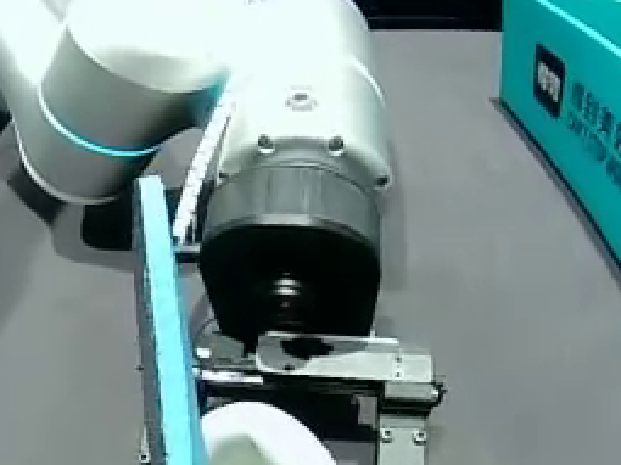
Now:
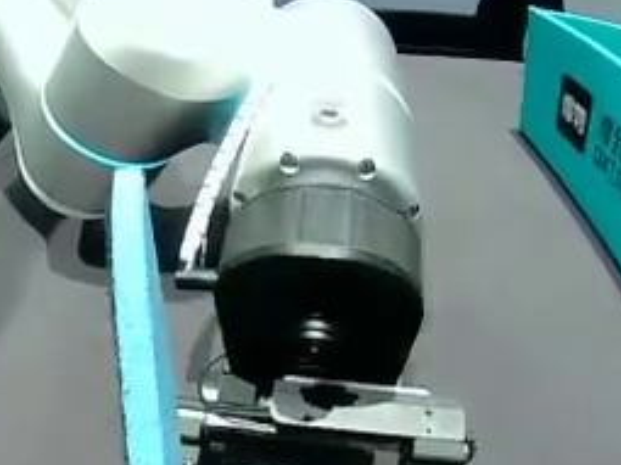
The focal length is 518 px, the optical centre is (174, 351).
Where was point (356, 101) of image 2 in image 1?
[327, 83]
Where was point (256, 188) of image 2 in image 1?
[237, 168]
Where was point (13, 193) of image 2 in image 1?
[16, 182]
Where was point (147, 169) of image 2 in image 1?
[140, 155]
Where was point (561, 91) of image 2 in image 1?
[536, 60]
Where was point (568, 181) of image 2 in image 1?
[545, 145]
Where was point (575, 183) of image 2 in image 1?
[552, 147]
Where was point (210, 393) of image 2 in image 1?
[204, 352]
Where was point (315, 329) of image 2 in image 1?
[285, 287]
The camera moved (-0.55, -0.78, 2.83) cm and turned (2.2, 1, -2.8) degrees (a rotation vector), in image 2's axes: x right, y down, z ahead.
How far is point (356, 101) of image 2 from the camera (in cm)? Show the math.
Match in image 1: (327, 83)
Lens distortion: too large to triangulate
Depth ≈ 21.8 cm
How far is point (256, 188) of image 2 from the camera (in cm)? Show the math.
Match in image 1: (237, 168)
Lens distortion: too large to triangulate
Depth ≈ 22.8 cm
